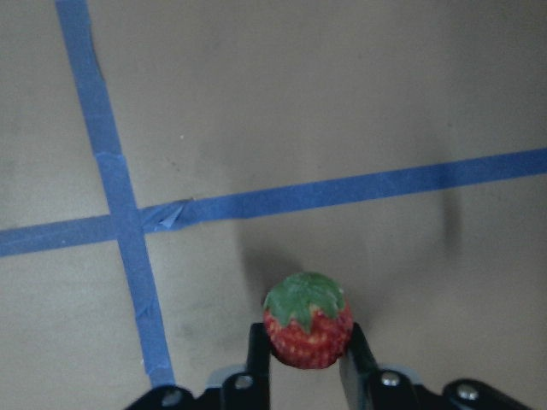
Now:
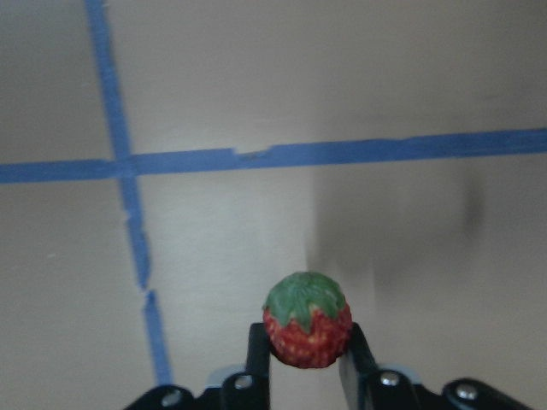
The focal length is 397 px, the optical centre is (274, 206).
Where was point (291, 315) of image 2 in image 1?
moved
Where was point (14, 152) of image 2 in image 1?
out of view
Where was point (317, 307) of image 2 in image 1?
moved
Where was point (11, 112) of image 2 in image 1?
out of view
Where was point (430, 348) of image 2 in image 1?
out of view
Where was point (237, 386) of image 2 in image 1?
on the gripper
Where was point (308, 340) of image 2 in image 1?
moved
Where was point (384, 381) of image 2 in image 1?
on the gripper
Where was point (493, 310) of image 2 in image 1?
out of view
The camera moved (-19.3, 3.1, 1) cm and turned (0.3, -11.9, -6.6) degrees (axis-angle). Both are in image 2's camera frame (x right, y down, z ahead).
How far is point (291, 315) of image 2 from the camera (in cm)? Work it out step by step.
Same point in image 1: it moved, so can't triangulate
Depth by eye ≈ 13.6 cm
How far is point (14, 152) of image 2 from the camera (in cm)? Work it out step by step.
Same point in image 1: out of view, so can't triangulate
Depth by eye ≈ 19.6 cm
